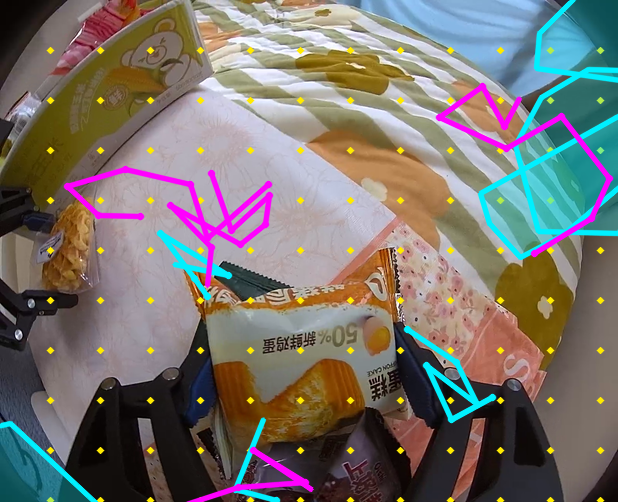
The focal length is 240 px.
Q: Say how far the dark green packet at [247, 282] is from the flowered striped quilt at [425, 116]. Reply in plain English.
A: The actual distance between the dark green packet at [247, 282] and the flowered striped quilt at [425, 116] is close to 53.2 cm.
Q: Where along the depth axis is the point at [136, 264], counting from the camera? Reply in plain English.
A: From the lens, the point at [136, 264] is about 15.3 cm away.
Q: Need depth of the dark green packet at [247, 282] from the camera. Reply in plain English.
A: From where the picture was taken, the dark green packet at [247, 282] is about 14.7 cm away.
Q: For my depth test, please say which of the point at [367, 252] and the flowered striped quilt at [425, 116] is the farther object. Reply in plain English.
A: When the point at [367, 252] and the flowered striped quilt at [425, 116] are compared by camera distance, the farther is the flowered striped quilt at [425, 116].
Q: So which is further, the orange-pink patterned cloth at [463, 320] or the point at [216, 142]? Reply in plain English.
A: Checking the orange-pink patterned cloth at [463, 320] against the point at [216, 142], the farther from the camera turns out to be the point at [216, 142].
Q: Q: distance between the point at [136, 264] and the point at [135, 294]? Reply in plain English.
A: In the real scene, the point at [136, 264] and the point at [135, 294] are separated by 2.4 cm, point to point.
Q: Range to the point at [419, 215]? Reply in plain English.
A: The camera sees the point at [419, 215] at a depth of 36.9 cm.
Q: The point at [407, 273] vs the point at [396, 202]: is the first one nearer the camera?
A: yes
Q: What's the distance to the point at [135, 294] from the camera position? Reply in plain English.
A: The distance between the lens and the point at [135, 294] is 14.7 cm.
